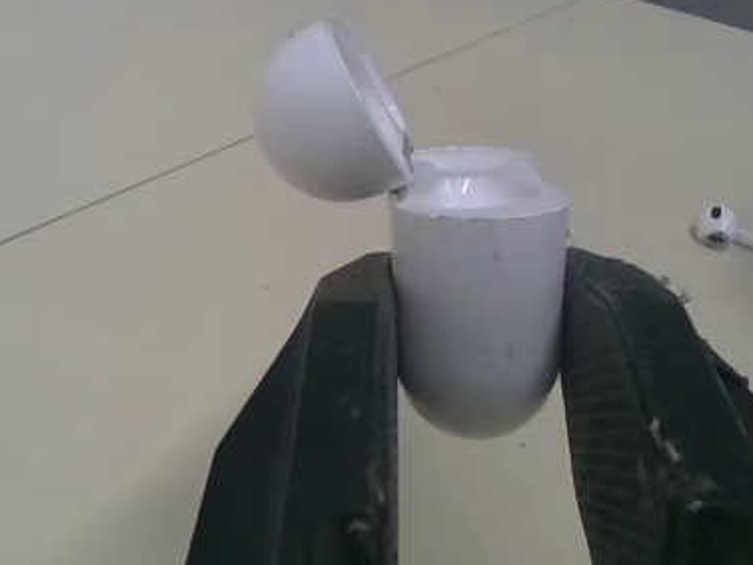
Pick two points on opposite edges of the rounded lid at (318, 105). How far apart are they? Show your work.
True size: about 1.9 cm
Edge pixels: (286, 41), (365, 198)
Apparent size = sqrt((365 - 286)^2 + (198 - 41)^2) = 176 px
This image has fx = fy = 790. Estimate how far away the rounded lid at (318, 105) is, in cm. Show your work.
Depth = focal length * true size / apparent size = 790 * 1.9 / 176 = 8.5 cm
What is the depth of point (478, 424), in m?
0.087
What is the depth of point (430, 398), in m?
0.088
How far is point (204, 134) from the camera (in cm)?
32.7
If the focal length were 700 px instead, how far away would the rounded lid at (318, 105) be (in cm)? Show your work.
Depth = focal length * true size / apparent size = 700 * 1.9 / 176 = 7.6 cm
